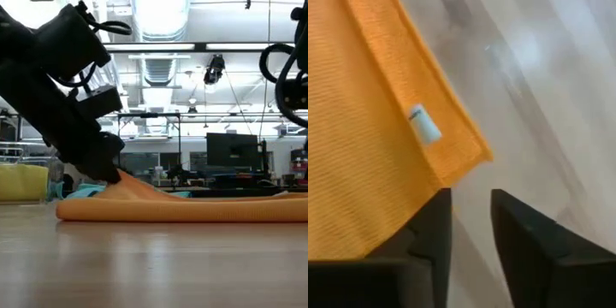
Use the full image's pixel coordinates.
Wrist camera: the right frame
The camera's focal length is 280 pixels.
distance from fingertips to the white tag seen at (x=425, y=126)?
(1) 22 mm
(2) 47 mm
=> (2)
